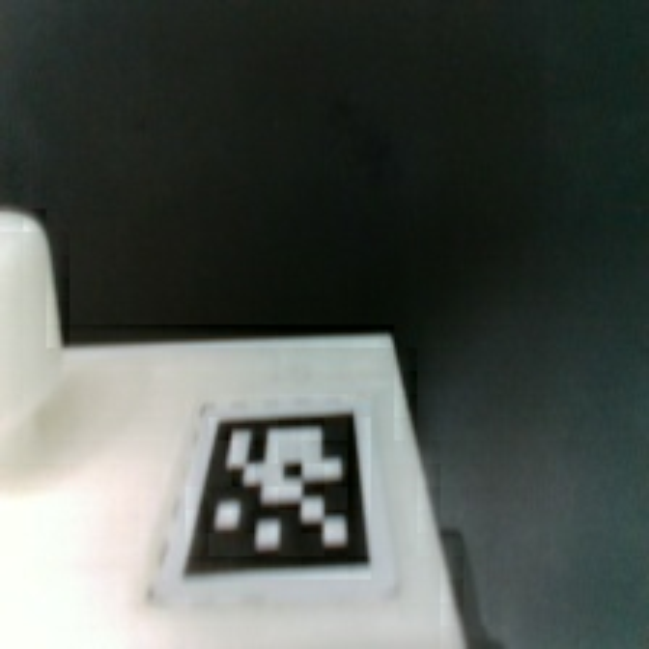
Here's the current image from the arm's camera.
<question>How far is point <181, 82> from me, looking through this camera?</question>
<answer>8.4 centimetres</answer>
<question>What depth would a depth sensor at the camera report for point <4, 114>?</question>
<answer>8.3 centimetres</answer>
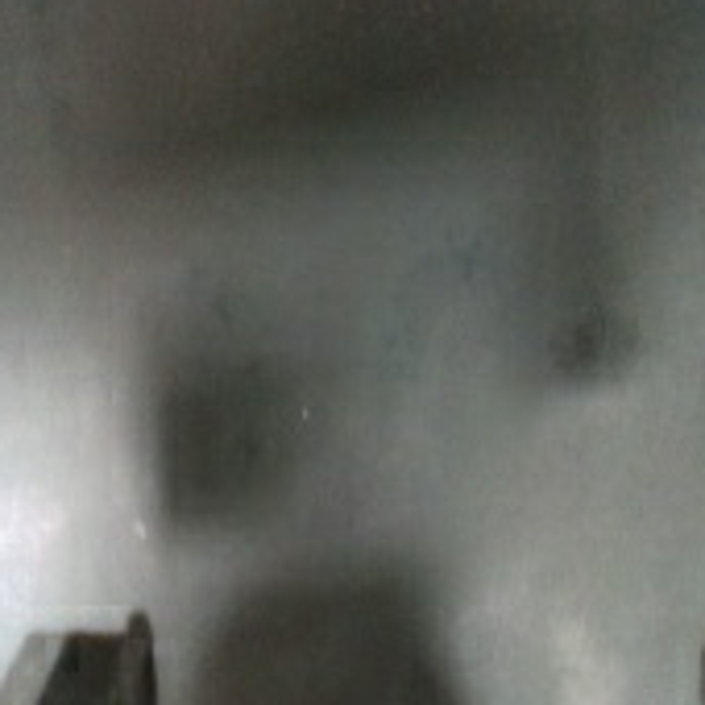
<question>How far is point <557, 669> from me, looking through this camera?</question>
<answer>11.2 centimetres</answer>
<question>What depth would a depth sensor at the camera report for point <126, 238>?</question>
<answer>9.1 centimetres</answer>
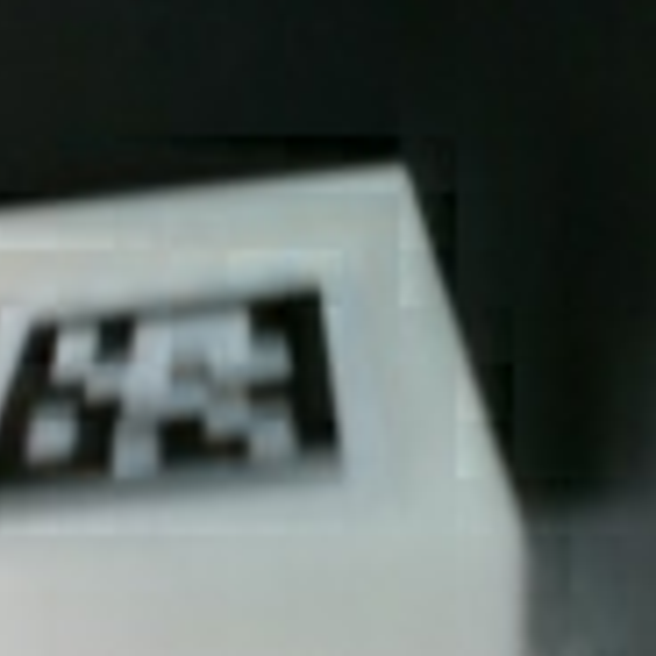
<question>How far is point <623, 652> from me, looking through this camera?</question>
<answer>10.1 centimetres</answer>
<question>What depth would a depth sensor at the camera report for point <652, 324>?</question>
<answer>9.5 centimetres</answer>
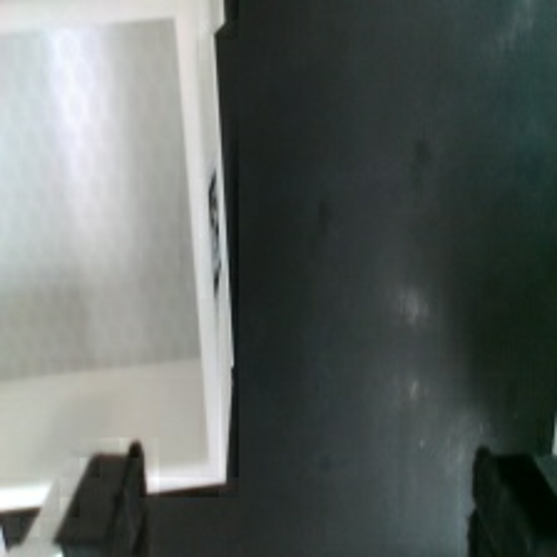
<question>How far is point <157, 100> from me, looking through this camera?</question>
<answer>14.1 centimetres</answer>
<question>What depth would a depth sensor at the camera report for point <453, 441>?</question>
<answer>18.1 centimetres</answer>
